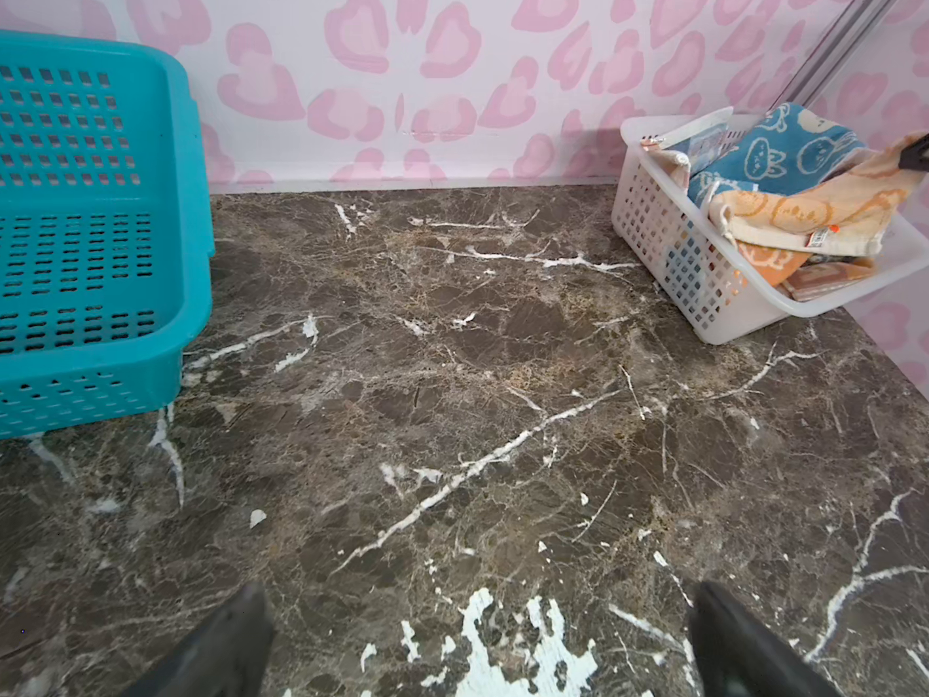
**Suppose the teal basket at [41, 232] gets bumped rightward in the photo. Does that move it toward the centre?**
yes

**Is the teal basket at [41, 232] closest to the left or right edge of the photo?**
left

